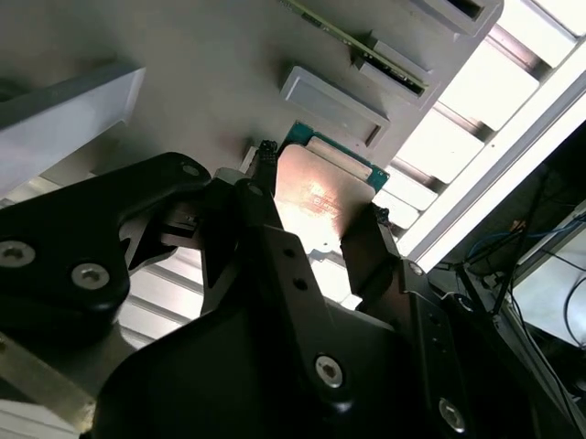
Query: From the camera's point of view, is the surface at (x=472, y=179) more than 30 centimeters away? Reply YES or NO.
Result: NO
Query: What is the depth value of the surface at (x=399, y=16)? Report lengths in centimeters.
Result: ~17.1 centimeters
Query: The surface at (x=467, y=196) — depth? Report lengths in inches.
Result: ~9.0 inches
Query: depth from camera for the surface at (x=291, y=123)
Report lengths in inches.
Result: ~7.9 inches
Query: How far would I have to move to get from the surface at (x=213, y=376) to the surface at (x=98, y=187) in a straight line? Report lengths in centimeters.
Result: ~5.3 centimeters
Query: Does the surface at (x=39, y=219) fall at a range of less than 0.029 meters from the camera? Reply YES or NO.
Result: NO
